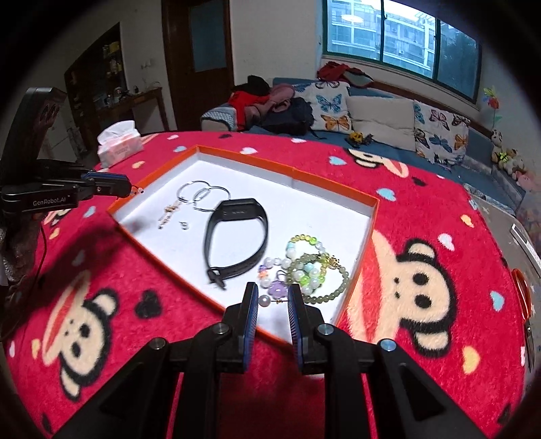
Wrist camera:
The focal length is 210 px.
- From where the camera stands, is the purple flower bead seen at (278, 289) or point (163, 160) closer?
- The purple flower bead seen at (278, 289).
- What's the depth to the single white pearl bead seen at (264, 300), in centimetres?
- 17.3 centimetres.
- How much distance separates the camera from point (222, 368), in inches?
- 2.7 inches.
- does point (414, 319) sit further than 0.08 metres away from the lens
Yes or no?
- Yes.
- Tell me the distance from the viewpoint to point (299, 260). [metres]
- 0.189 metres.
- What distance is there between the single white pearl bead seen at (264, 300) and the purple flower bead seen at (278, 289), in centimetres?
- 1.5 centimetres.
